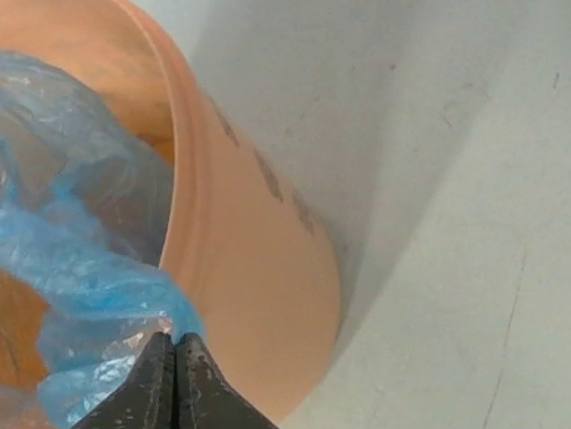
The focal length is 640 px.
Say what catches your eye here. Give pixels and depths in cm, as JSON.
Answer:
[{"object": "bin", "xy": [253, 252], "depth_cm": 28.5}]

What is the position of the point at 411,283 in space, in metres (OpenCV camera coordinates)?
(0.079, 0.046, 0.428)

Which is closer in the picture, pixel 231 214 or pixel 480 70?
pixel 231 214

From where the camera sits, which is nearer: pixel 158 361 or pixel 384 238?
pixel 158 361

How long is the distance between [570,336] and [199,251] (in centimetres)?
25.3

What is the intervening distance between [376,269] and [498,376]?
0.10m

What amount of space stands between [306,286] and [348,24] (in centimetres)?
23.2

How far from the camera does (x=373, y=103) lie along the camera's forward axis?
18.70 inches

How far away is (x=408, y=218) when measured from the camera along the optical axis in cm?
44.2

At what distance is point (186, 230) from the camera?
0.22 metres

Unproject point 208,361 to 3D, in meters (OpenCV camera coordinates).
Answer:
(-0.015, 0.028, 0.118)

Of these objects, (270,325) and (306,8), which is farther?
(306,8)

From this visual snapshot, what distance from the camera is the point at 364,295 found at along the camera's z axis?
0.44 m

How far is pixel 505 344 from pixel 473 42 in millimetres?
202

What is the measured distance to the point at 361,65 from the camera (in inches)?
19.18

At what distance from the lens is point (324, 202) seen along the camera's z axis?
0.47 metres

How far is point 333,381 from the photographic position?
427mm

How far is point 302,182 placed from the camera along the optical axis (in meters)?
0.48
